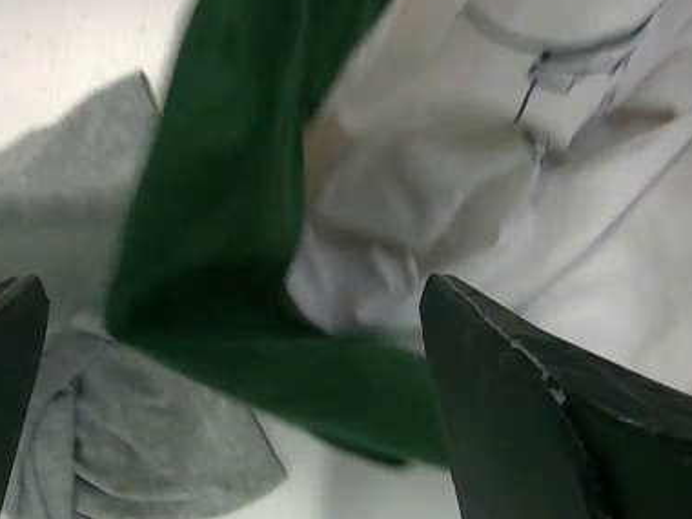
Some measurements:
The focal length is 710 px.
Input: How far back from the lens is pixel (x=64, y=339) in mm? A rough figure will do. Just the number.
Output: 378
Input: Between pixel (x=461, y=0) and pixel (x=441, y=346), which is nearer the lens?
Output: pixel (x=441, y=346)
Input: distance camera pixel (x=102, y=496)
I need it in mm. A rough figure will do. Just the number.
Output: 384
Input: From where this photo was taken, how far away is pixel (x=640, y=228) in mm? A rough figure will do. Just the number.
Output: 341
